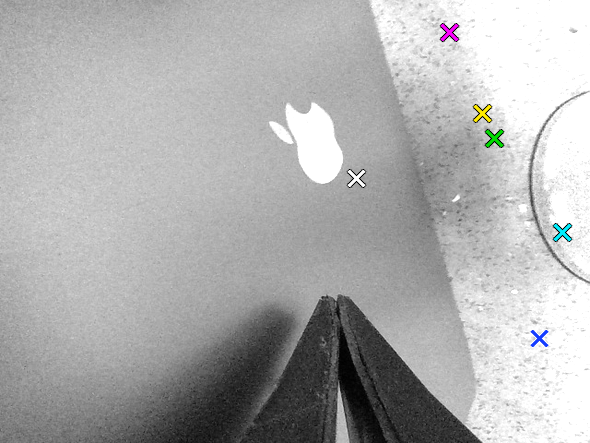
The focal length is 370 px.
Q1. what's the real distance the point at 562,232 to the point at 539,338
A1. Approx. 7.1 centimeters

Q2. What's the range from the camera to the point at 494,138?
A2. Approx. 24.0 centimeters

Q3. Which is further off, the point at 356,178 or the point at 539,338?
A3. The point at 539,338

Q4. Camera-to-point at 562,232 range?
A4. Approx. 23.6 centimeters

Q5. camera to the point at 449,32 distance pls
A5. Approx. 23.6 centimeters

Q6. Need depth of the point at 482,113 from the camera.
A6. Approx. 23.9 centimeters

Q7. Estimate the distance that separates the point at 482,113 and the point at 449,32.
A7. Approx. 5.7 centimeters

